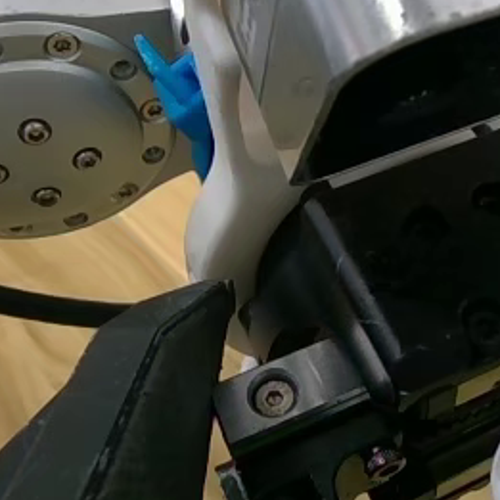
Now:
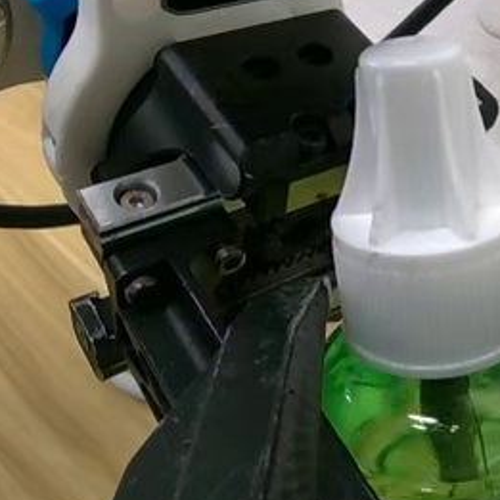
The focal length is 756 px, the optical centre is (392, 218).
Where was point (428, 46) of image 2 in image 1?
moved
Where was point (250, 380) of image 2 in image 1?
on the gripper
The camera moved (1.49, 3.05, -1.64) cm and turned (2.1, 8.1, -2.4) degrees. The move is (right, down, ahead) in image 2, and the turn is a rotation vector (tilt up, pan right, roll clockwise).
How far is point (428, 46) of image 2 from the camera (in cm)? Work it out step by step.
In image 1: it moved, so can't triangulate
Depth by eye: about 9.2 cm
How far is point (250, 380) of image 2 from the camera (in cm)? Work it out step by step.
In image 1: it moves with the camera, so can't triangulate
Depth by eye: about 7.2 cm
